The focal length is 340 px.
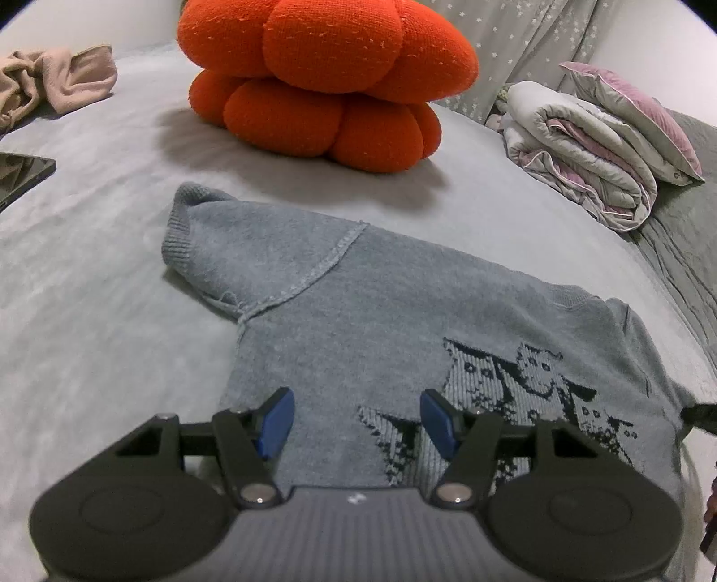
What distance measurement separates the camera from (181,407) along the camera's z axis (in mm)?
137

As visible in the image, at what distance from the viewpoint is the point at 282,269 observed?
0.689ft

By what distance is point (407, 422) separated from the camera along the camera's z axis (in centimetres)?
16.7

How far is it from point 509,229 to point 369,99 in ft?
0.826

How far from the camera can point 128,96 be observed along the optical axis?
382mm

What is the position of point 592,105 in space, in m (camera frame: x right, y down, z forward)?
(0.807, -0.705, 0.755)

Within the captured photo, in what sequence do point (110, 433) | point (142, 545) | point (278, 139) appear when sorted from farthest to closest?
point (278, 139), point (110, 433), point (142, 545)

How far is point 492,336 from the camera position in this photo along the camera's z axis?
0.775 feet

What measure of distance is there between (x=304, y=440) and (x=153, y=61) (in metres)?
1.069

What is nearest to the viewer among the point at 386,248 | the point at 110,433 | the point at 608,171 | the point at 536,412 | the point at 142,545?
the point at 142,545

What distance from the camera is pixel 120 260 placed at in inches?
7.00

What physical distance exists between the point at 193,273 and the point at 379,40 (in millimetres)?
234

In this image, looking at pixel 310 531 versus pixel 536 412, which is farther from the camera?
pixel 536 412

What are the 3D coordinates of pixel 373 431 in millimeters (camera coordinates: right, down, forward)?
(9, 60, 160)

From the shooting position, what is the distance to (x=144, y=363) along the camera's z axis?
0.472 feet

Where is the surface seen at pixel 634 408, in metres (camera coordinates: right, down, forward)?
(0.264, 0.092, 0.223)

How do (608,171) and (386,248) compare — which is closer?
(386,248)

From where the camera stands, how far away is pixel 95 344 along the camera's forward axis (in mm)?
137

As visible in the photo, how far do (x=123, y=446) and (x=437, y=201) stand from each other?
398 mm

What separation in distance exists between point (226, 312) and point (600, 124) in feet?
3.301

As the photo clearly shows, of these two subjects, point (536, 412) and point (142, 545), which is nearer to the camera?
point (142, 545)

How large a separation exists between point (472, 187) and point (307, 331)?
16.32 inches

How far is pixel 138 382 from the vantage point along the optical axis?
0.136m
